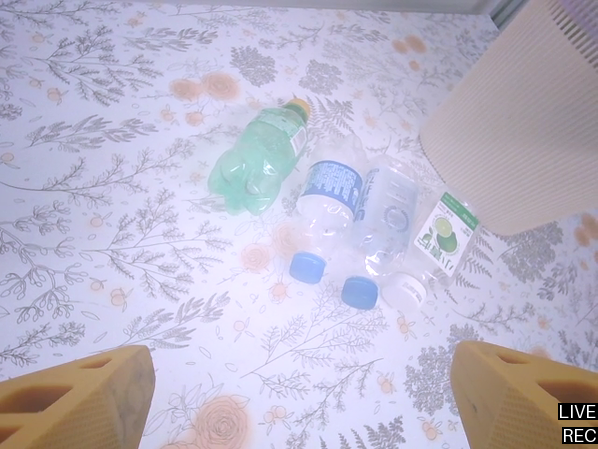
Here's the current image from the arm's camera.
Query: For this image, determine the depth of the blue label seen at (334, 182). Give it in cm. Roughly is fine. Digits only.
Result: 34
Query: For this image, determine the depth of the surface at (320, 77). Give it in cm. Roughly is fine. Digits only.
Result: 48
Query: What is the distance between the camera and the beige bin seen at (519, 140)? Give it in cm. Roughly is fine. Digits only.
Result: 39
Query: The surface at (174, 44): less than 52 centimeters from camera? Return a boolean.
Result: true
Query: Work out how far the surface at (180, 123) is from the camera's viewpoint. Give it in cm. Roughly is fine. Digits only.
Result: 38
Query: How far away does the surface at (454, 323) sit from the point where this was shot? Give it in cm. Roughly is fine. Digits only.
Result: 40
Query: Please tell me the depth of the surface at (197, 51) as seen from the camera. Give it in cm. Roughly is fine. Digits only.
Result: 42
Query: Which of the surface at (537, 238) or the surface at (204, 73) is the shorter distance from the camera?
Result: surface at (204, 73)
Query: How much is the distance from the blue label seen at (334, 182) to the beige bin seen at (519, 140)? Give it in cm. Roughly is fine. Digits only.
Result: 21
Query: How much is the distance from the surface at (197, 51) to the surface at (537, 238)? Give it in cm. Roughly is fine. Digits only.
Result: 51
